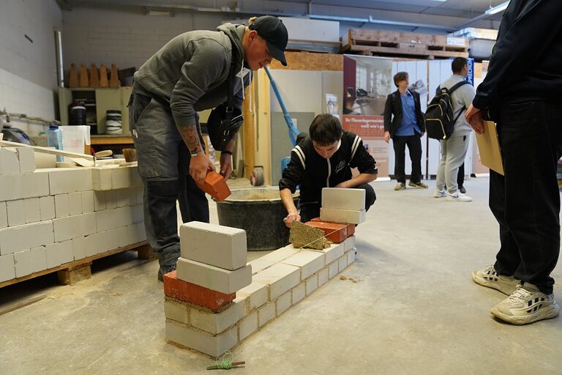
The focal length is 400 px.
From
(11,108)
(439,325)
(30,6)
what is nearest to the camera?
(439,325)

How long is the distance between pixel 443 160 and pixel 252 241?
2.89 meters

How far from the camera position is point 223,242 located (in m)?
1.26

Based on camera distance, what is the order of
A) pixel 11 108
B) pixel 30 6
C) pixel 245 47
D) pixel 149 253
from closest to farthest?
pixel 245 47, pixel 149 253, pixel 11 108, pixel 30 6

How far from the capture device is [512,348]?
4.53 ft

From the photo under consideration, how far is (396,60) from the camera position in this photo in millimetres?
6480

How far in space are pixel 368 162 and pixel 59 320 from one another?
5.93ft

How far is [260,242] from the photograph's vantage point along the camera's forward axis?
8.68 feet

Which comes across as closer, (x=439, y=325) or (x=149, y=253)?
(x=439, y=325)

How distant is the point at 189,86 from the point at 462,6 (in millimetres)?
8652

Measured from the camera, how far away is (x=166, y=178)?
1963 millimetres

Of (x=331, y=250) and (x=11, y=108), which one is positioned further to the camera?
(x=11, y=108)

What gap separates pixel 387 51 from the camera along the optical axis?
6.49 metres

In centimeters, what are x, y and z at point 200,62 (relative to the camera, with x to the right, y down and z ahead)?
(-35, -53, 169)

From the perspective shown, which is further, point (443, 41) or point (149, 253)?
point (443, 41)

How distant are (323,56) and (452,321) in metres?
5.36

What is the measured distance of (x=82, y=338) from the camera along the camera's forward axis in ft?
4.88

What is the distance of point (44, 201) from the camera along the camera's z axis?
189 centimetres

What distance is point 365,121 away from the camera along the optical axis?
6410 millimetres

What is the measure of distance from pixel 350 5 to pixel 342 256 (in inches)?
297

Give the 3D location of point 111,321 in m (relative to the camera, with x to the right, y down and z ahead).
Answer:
(-0.69, 0.55, 1.62)

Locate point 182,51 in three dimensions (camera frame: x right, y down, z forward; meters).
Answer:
(-0.46, -0.64, 1.86)

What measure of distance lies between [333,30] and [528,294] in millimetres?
6016
